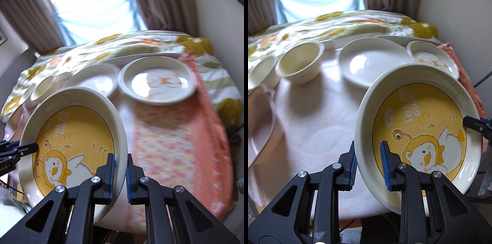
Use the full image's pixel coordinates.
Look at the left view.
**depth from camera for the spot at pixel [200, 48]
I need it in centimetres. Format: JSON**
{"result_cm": 45.0}

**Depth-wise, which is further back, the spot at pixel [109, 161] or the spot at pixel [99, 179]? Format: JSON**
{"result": "spot at pixel [109, 161]"}

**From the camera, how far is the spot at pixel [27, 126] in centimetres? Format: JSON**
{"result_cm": 15.4}

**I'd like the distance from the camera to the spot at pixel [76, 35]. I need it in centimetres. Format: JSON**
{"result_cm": 113.7}

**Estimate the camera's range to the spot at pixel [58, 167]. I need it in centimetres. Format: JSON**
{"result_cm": 14.4}

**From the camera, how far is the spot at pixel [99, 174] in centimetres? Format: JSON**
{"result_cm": 8.6}

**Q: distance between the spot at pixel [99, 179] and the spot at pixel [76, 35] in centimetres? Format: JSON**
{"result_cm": 172.0}

